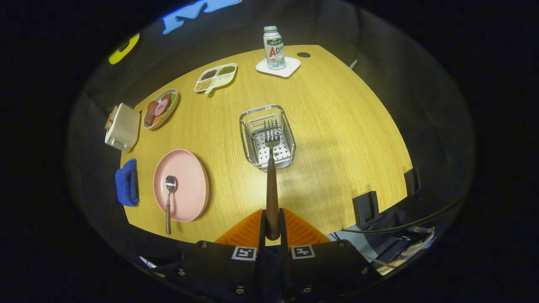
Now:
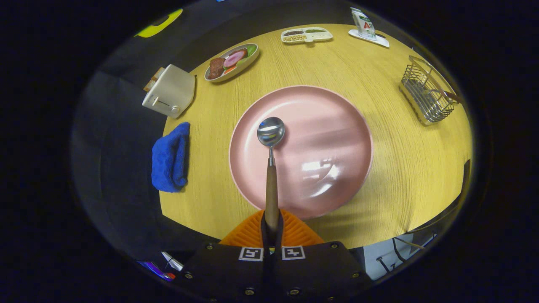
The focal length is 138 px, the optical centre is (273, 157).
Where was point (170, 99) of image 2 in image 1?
[122, 140]
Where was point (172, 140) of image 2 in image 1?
[126, 173]
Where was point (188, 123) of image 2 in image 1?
[135, 160]
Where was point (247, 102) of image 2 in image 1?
[162, 151]
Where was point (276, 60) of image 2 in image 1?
[183, 112]
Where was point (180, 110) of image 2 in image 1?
[130, 147]
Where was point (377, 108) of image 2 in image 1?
[225, 157]
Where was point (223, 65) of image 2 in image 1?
[154, 113]
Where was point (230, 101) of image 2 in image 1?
[155, 148]
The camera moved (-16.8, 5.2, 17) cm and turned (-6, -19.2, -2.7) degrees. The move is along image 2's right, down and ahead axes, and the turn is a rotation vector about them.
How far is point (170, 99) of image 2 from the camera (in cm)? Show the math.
In image 1: (122, 140)
Lens distortion: too large to triangulate
Depth ≈ 28.5 cm
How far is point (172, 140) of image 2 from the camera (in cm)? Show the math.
In image 1: (126, 173)
Lens distortion: too large to triangulate
Depth ≈ 25.3 cm
